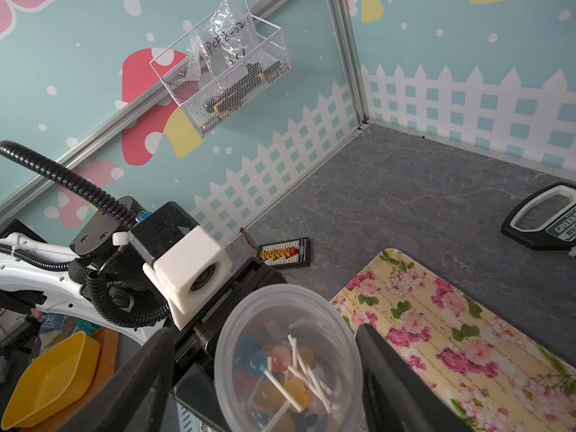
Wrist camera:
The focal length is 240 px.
Could you work out the distance between the spot at pixel column 178, row 400 and the small connector board at column 284, row 252? 47.9 cm
distance from camera to the small connector board at column 284, row 252? 61.1 cm
Does the camera see the spot at pixel column 355, row 299 at a greater distance than the spot at pixel column 26, row 408? (yes/no) No
nearer the camera? the spot at pixel column 351, row 354 or the spot at pixel column 178, row 400 The spot at pixel column 351, row 354
